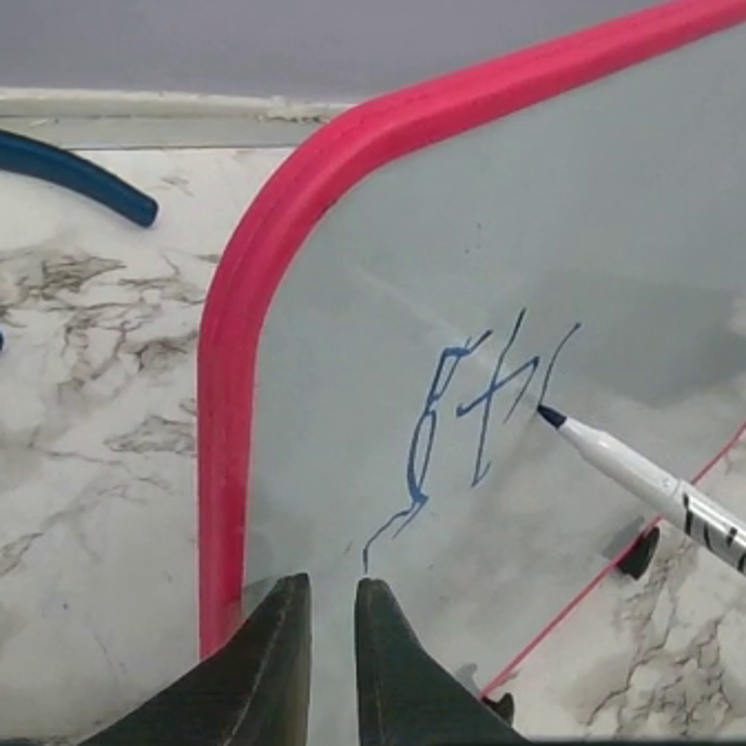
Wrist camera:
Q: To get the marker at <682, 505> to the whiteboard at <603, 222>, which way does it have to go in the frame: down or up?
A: up
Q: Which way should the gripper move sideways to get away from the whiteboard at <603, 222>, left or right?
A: left
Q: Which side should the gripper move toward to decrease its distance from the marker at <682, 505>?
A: right
